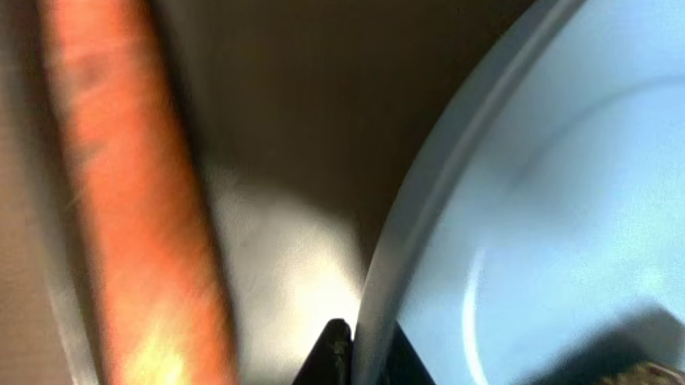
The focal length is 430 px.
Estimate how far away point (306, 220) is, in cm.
12.3
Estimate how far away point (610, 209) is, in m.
0.118
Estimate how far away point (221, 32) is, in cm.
10.7
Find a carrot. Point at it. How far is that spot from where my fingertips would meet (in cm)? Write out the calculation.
Where the fingertips would meet: pixel (358, 340), depth ≈ 9.5 cm
Carrot: pixel (166, 335), depth ≈ 10.2 cm
Forward = object depth − fingertip depth = 10.2 − 9.5 = 0.7 cm
Right of the fingertips ≈ -4.7 cm
Down from the fingertips ≈ 0.2 cm
Straight-line distance = √(forward² + right² + down²) = √(0.7² + (-4.7)² + 0.2²) = 4.8 cm
